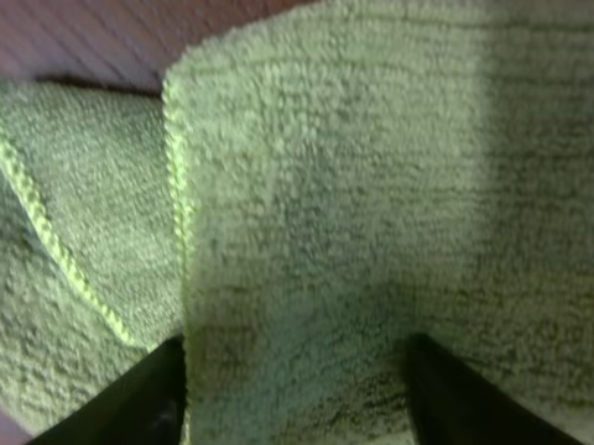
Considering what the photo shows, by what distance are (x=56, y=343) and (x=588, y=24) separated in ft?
0.44

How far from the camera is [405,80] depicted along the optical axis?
0.08 metres

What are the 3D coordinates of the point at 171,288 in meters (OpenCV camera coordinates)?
(-0.028, 0.015, 0.089)

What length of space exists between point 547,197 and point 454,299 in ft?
0.10

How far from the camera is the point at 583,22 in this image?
0.259 ft

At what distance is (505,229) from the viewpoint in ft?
0.28

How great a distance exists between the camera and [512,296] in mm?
87

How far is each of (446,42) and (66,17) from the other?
83mm

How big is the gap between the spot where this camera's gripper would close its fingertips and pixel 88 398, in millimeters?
50

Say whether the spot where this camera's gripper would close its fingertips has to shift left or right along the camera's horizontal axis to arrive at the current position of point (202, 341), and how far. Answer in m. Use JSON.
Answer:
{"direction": "left", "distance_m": 0.019}

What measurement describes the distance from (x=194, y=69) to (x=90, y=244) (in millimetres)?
45

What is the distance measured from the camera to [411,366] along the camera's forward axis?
85 mm

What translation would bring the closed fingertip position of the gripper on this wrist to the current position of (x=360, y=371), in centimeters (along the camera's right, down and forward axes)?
(1.6, -0.1, -0.5)

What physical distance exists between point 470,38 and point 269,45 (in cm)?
3.9

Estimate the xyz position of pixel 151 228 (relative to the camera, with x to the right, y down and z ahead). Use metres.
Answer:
(-0.032, 0.001, 0.086)

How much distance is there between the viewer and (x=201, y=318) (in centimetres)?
8.6

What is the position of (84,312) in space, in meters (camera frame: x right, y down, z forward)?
(-0.052, 0.022, 0.096)

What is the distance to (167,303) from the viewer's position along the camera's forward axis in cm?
9.0

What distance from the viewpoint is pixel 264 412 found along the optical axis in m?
0.09

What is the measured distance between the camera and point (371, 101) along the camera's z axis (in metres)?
0.08

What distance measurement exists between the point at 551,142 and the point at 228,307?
0.247 feet
